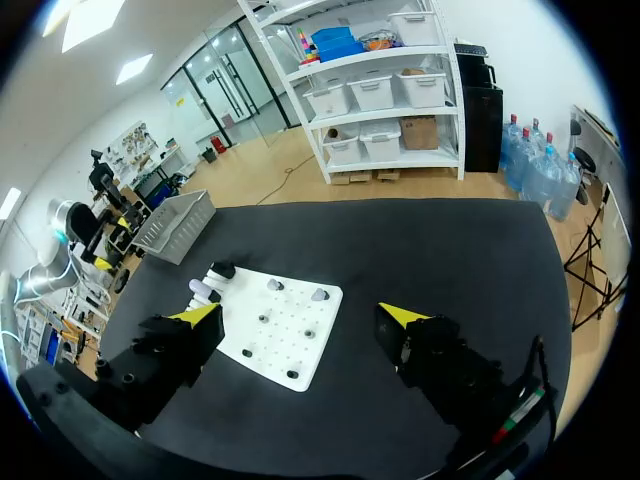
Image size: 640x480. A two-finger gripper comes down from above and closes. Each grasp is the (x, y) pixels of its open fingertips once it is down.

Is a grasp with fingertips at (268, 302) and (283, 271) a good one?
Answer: Yes

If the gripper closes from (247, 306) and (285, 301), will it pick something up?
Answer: No

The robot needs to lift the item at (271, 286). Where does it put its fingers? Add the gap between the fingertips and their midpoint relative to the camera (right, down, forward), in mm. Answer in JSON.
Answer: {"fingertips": [[258, 293], [294, 278]], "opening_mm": 67, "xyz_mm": [-50, 86, 334]}

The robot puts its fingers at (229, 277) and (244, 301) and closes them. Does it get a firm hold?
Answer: No

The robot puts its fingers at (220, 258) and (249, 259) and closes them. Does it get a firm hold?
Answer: No

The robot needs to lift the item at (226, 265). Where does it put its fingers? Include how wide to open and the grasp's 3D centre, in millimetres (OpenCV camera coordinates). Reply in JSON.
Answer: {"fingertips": [[222, 285], [233, 261]], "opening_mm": 57, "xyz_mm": [-156, 79, 394]}

